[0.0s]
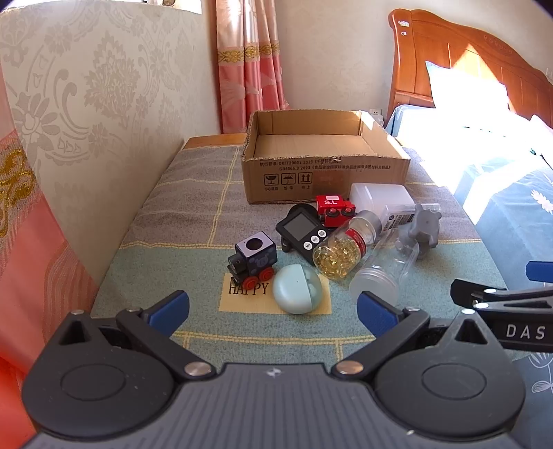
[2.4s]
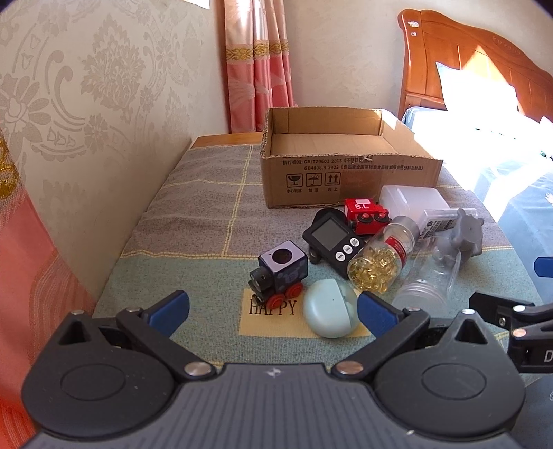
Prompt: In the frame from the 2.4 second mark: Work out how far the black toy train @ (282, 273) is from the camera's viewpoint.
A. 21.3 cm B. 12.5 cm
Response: A. 21.3 cm

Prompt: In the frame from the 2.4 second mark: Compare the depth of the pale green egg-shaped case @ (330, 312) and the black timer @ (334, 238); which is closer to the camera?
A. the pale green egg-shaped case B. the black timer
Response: A. the pale green egg-shaped case

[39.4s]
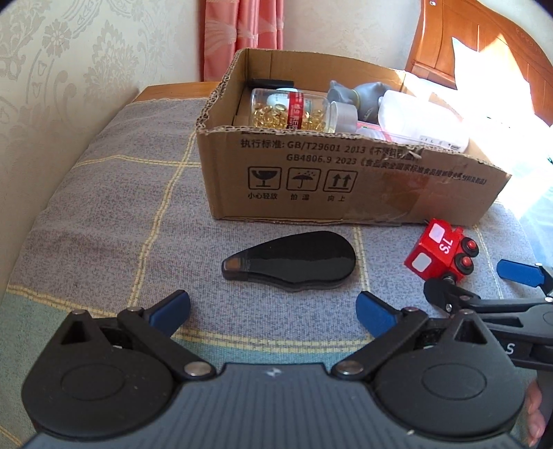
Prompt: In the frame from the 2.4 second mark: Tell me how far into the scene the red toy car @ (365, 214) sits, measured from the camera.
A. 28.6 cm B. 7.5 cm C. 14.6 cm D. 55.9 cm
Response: A. 28.6 cm

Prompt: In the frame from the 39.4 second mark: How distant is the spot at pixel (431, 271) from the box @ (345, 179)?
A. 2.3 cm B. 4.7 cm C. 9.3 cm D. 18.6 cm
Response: C. 9.3 cm

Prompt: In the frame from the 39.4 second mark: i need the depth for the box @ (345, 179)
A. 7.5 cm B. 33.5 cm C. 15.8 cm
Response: C. 15.8 cm

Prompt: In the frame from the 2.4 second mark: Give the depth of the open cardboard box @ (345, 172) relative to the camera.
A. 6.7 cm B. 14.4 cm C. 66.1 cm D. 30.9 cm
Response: D. 30.9 cm

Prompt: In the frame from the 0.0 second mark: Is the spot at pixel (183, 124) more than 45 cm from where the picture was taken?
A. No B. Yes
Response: B. Yes

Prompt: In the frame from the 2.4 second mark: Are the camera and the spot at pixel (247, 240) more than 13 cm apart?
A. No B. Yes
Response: B. Yes

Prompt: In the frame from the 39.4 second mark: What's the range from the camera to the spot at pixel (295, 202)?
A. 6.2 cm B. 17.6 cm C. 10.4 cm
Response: B. 17.6 cm

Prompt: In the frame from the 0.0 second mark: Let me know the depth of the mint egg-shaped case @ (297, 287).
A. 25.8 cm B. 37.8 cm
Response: A. 25.8 cm

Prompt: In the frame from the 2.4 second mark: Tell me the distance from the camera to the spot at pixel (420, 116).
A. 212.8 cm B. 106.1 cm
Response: B. 106.1 cm

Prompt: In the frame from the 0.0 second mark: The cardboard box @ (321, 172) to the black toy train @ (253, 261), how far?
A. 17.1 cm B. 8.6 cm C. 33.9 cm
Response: A. 17.1 cm

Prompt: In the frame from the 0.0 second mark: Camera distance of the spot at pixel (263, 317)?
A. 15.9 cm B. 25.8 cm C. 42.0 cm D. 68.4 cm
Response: B. 25.8 cm

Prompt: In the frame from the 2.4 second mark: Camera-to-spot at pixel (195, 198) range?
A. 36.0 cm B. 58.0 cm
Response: A. 36.0 cm

